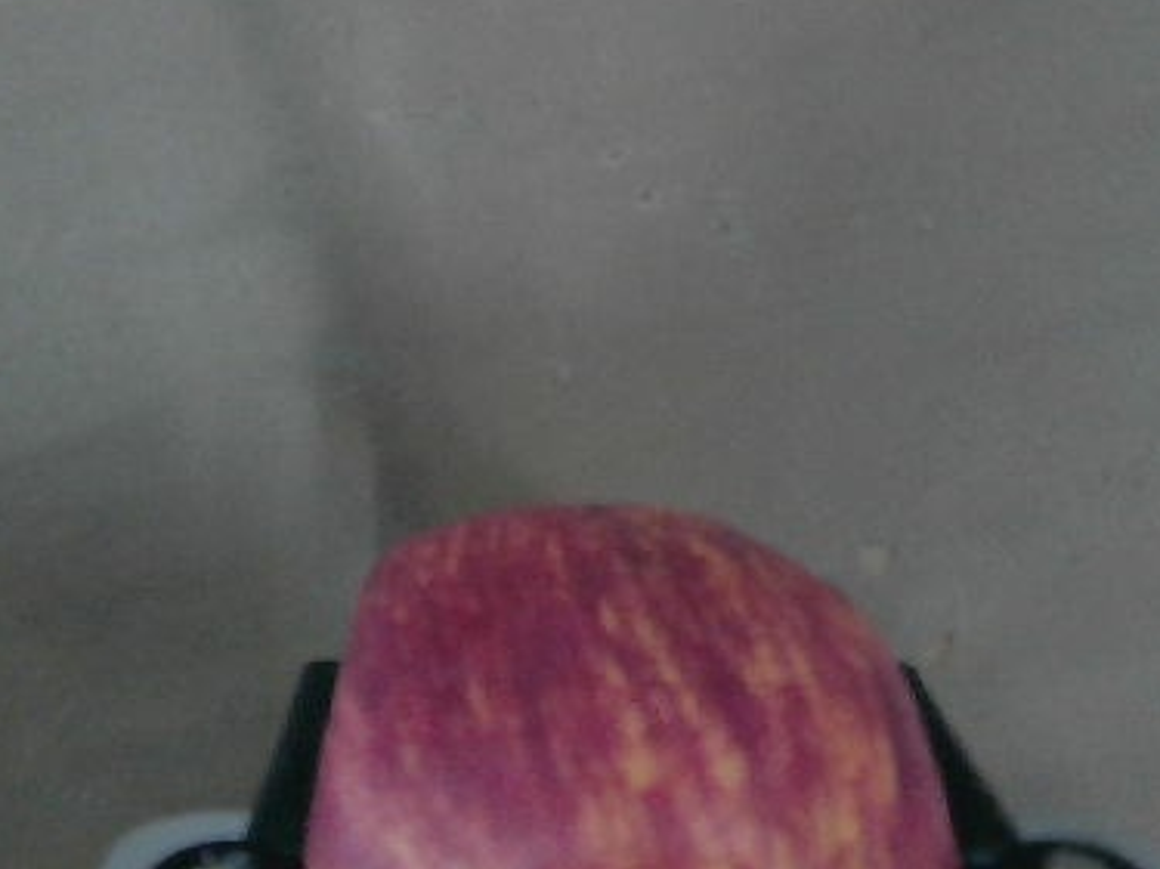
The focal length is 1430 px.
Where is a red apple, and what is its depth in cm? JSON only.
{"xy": [632, 780], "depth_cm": 10.1}
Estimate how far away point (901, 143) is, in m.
0.16
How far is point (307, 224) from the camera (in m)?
0.16
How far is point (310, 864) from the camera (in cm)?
10.9
